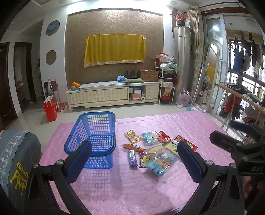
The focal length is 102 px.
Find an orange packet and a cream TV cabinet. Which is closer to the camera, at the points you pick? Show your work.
Orange packet: pixel (133, 147), depth ≈ 43.0 cm
Cream TV cabinet: pixel (112, 94), depth ≈ 174.3 cm
Compare the depths: 43.0 < 174.3
Closer to the camera: orange packet
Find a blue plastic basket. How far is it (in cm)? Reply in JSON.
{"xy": [94, 137], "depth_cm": 50.8}
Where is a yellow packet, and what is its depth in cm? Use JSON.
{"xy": [132, 135], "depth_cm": 52.3}
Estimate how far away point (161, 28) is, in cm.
163.6
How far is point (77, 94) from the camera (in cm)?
157.4
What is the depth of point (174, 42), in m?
1.792
